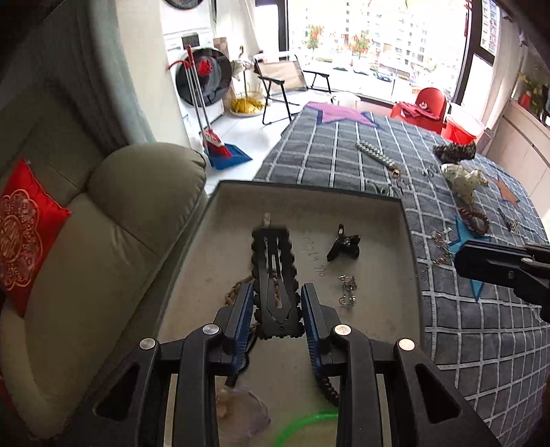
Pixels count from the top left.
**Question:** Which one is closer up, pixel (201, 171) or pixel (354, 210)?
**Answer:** Pixel (354, 210)

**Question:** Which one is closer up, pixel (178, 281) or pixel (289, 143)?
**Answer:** Pixel (178, 281)

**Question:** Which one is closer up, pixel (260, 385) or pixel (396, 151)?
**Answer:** Pixel (260, 385)

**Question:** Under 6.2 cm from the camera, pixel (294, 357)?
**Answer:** Nope

